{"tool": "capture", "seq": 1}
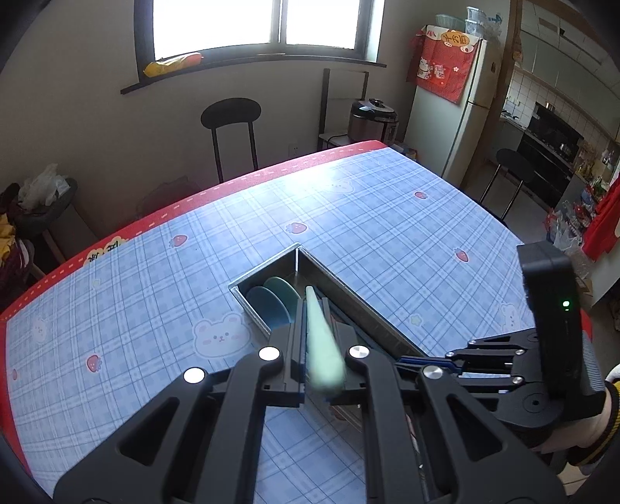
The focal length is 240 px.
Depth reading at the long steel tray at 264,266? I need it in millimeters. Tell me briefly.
Somewhere near 253mm.

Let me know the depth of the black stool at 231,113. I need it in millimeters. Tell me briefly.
Roughly 803mm.

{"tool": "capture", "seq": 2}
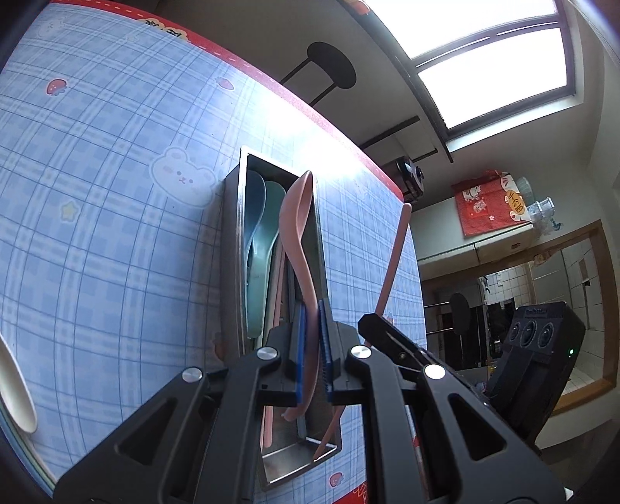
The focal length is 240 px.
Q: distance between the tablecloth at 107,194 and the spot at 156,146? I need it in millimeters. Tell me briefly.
Just about 65mm.

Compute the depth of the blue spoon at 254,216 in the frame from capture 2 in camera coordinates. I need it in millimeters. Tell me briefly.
Roughly 208mm.

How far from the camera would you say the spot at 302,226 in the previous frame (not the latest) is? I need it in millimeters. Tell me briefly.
The camera is 357mm from the spot at 302,226 in the previous frame (not the latest).

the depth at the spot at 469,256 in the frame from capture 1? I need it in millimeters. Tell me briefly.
The camera is 338mm from the spot at 469,256 in the frame from capture 1.

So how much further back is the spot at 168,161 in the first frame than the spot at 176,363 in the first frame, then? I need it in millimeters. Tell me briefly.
688mm, approximately.

